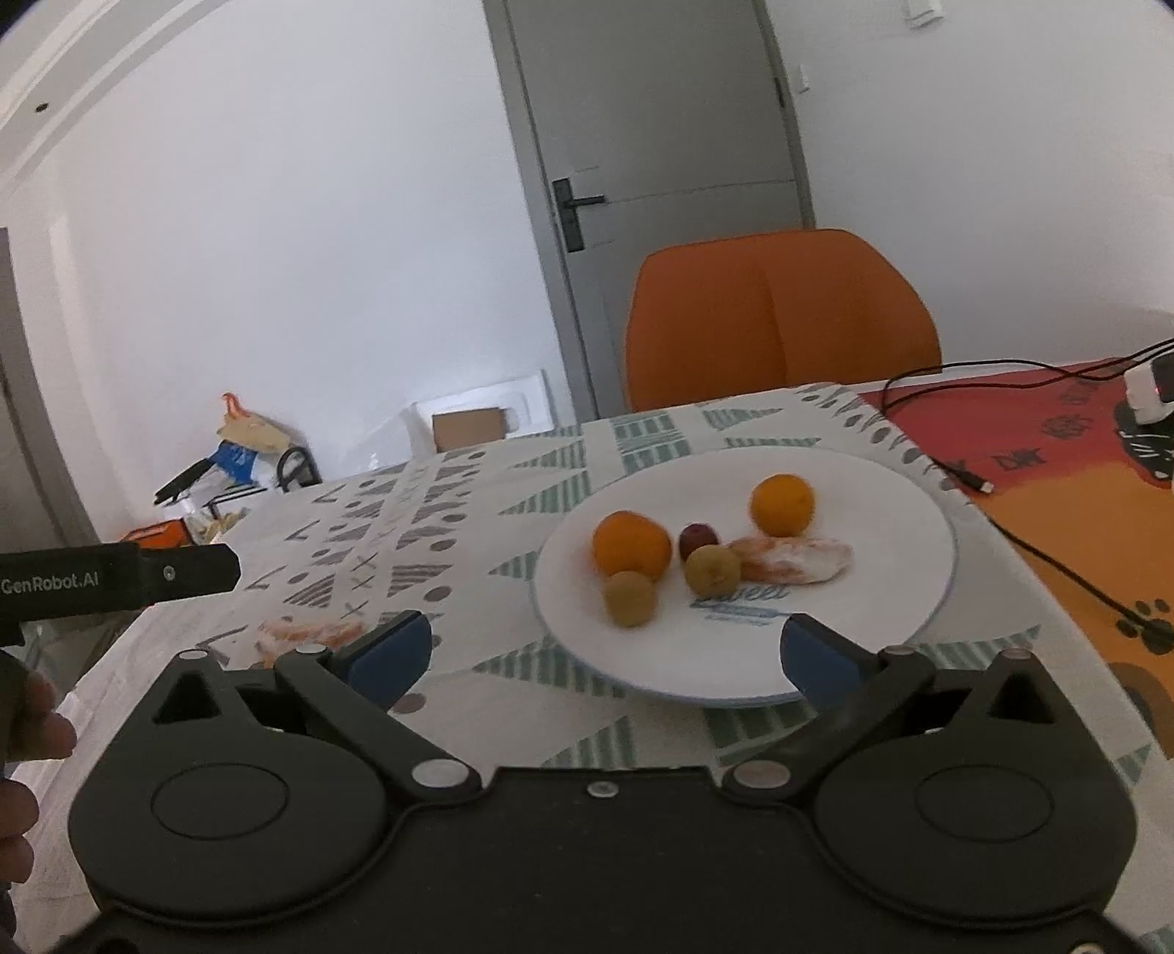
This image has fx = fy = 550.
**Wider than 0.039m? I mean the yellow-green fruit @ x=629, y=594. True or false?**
False

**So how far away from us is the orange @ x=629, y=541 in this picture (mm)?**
279mm

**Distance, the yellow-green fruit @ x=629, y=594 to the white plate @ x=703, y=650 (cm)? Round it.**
4cm

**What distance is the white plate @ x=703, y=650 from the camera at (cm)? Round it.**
24cm

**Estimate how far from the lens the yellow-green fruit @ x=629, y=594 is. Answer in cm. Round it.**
26cm

